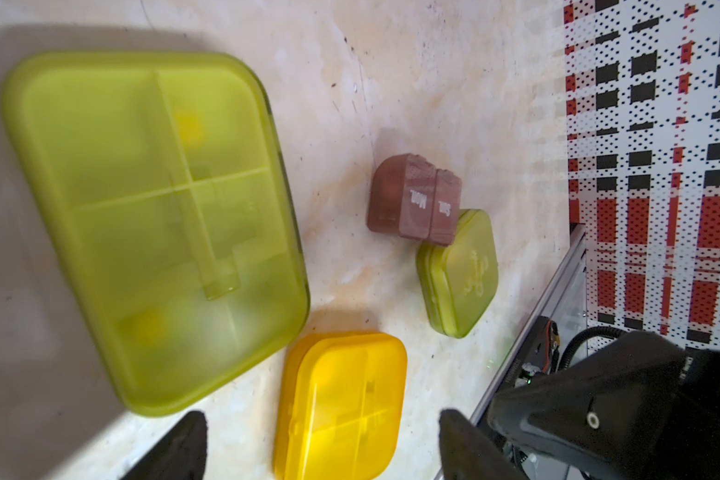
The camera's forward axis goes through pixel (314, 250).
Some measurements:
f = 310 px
With axes x right, y down, z forward, give the vector in centimeters that goes from the camera to the orange-yellow lid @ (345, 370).
(1.2, 5.2, 14.5)
